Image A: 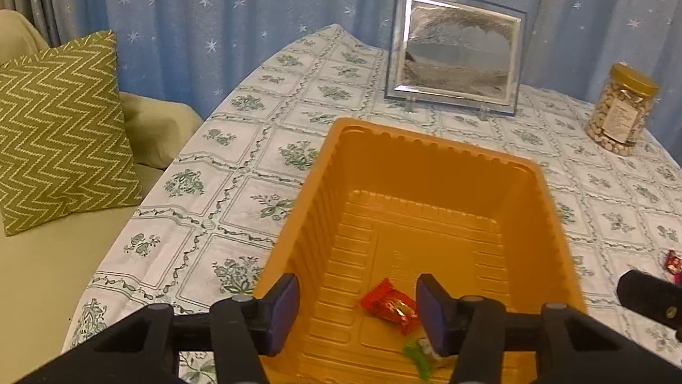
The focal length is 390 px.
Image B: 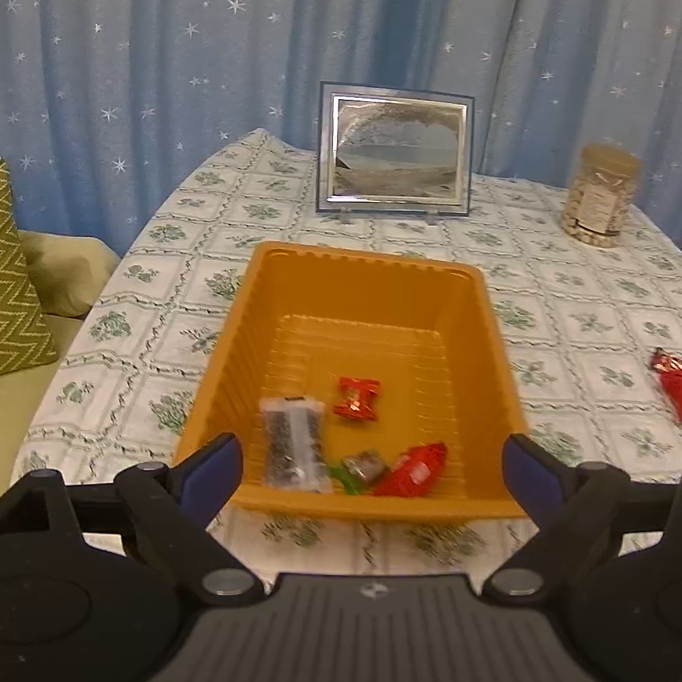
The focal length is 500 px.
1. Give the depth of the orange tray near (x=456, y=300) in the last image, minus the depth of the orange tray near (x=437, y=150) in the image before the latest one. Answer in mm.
97 mm
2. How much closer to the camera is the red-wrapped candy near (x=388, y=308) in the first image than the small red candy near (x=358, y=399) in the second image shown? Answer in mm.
109 mm
